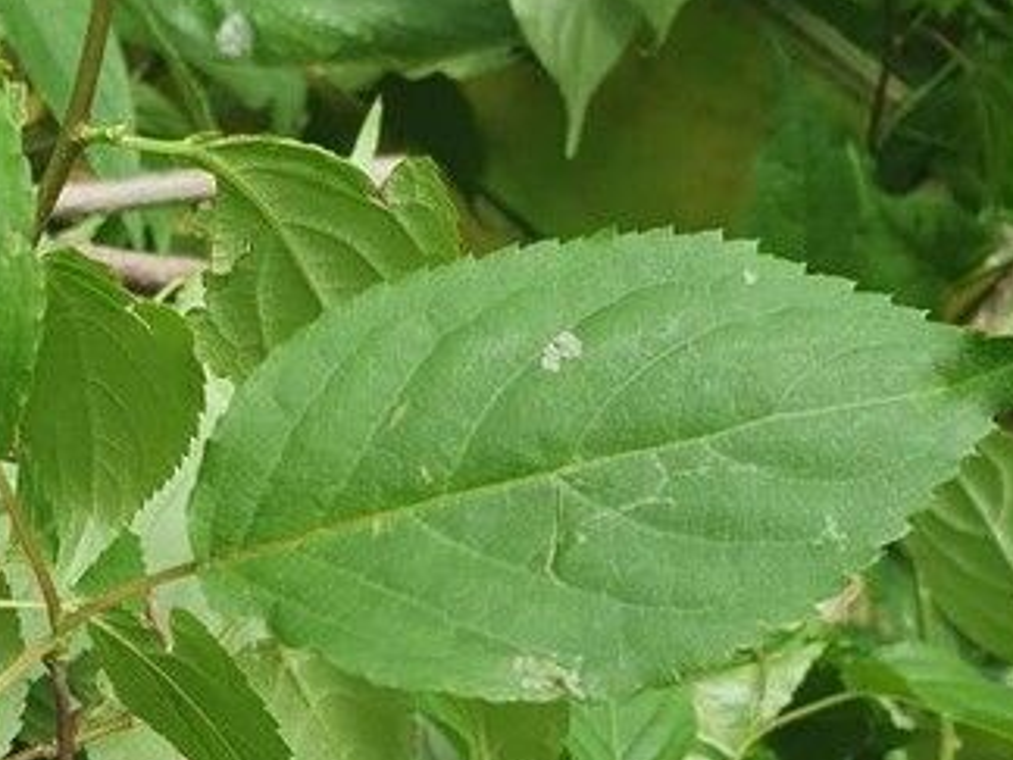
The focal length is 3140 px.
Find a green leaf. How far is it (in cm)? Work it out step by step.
Pixel: (573, 467)
Edges: (192, 523), (973, 398)
Size in pixels = √((973 − 192)² + (523 − 398)²) = 791 px
True size ≈ 9.7 cm
Depth = focal length × true size / size in pixels = 3140 × 9.7 / 791 = 38.5 cm
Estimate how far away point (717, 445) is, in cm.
38.3
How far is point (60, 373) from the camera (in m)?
0.416
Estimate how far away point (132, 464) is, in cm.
42.4
